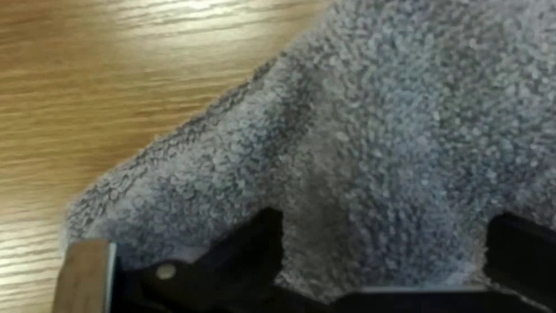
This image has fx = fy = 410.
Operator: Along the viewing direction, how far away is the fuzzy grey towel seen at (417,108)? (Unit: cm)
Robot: 13.7 cm
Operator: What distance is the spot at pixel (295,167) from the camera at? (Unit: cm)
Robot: 14.6 cm
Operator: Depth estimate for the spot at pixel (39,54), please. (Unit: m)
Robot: 0.161 m
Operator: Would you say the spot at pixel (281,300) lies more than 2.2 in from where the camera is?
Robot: Yes
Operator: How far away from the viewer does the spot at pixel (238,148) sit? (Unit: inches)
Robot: 5.6 in
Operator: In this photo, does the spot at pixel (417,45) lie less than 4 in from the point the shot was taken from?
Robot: No
